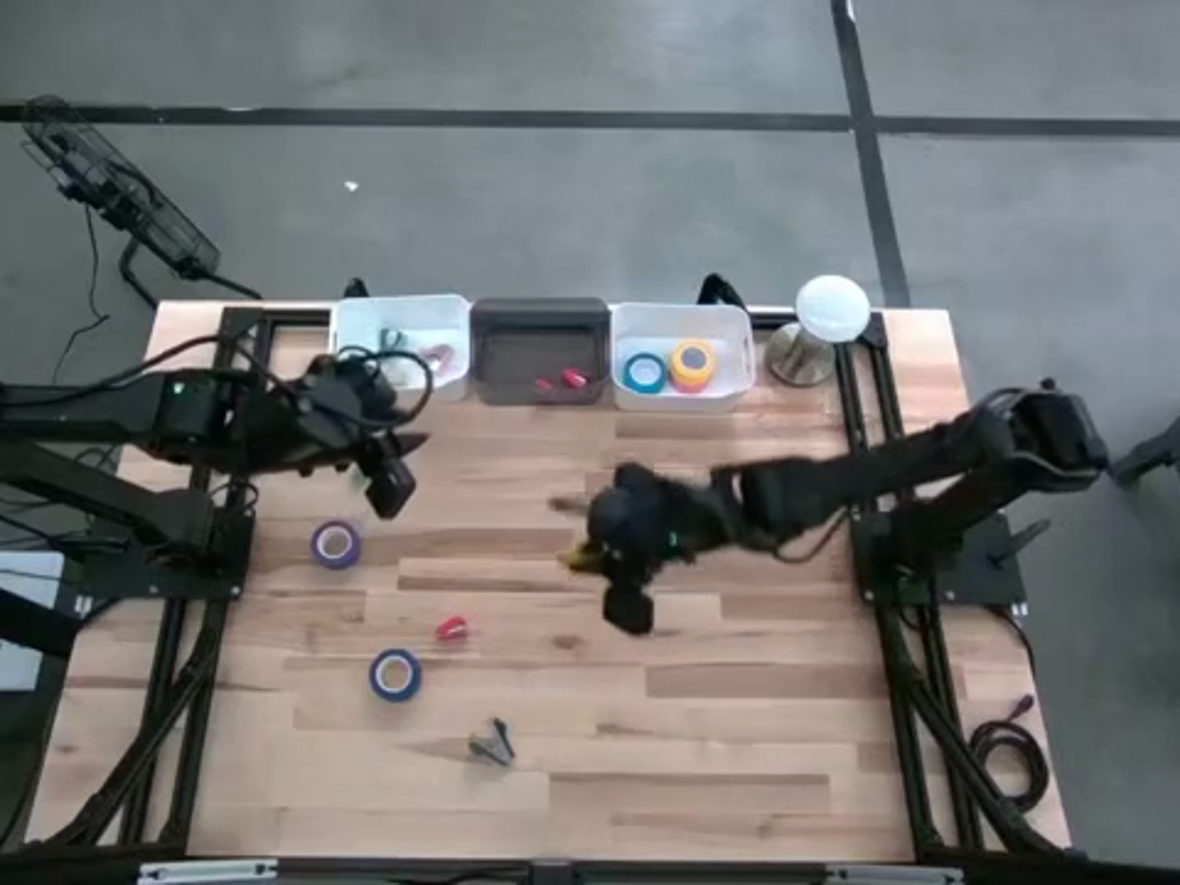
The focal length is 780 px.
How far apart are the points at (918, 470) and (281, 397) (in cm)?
53.5
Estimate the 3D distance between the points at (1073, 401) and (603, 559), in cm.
45.0
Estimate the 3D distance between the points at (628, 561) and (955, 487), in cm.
35.6
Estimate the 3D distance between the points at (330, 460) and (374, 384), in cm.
8.9
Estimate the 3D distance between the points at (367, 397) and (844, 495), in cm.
43.6
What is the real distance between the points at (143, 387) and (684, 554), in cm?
51.6
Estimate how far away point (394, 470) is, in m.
0.729
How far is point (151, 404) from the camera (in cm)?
63.6
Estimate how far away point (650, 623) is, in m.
0.794
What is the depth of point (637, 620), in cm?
78.2
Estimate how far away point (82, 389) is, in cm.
65.2
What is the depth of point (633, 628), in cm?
78.8
